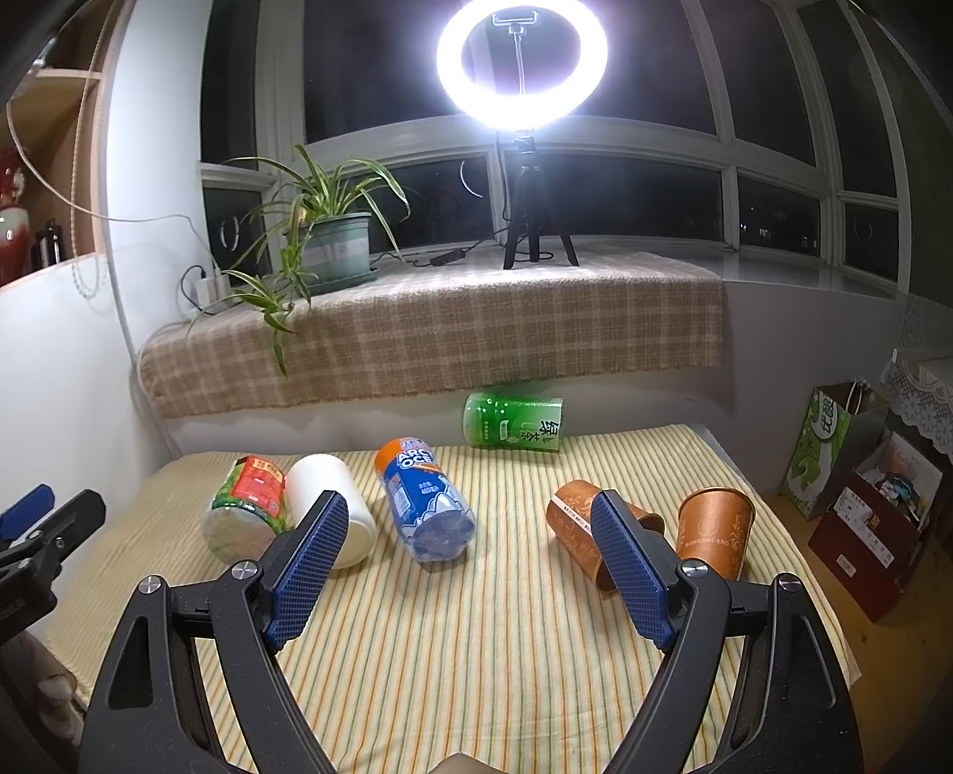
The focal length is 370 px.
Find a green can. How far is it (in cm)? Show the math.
Pixel: (494, 420)
Edge pixels: (463, 417), (560, 424)
Size in the image = sqrt((560 - 463)**2 + (424 - 417)**2) = 97 px
True size ~ 11.3 cm
Distance from the camera = focal length * true size / size in the image = 370 * 11.3 / 97 = 43.1 cm
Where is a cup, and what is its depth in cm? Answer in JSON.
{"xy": [716, 520], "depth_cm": 21.8}
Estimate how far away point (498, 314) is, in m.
0.425
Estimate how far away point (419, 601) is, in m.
0.263
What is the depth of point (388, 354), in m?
0.447
